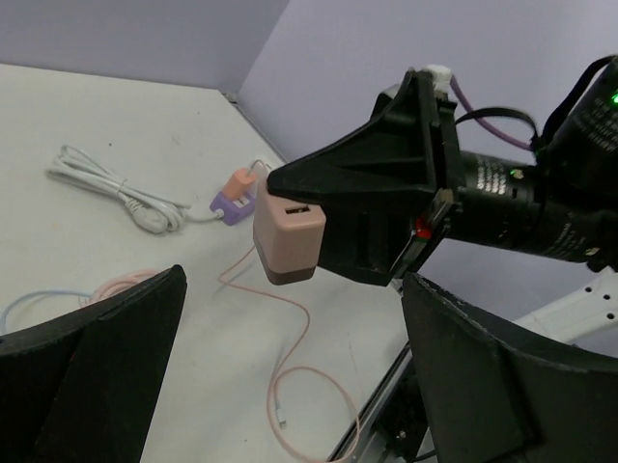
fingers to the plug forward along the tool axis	3 centimetres.
